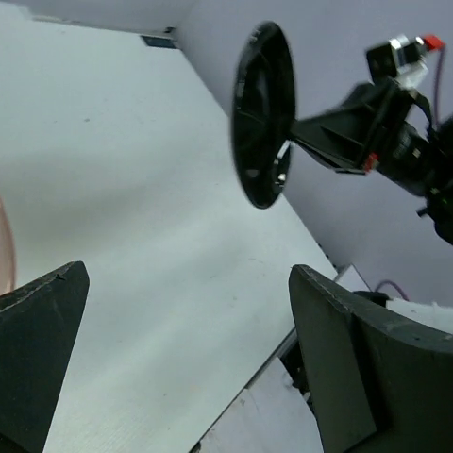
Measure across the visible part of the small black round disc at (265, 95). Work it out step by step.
Real span ≈ 14.6 cm
Endpoints: (253, 204), (273, 23)
Apparent span = √((273 - 253)² + (204 - 23)²) = 182 px
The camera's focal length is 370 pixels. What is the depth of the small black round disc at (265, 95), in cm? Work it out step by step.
Depth = focal length × real span / apparent span = 370 × 14.6 / 182 = 29.7 cm
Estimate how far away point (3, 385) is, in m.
0.089
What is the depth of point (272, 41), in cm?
30.3
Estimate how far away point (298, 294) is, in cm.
13.4
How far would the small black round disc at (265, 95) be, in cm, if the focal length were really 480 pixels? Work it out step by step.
Depth = focal length × real span / apparent span = 480 × 14.6 / 182 = 38.5 cm
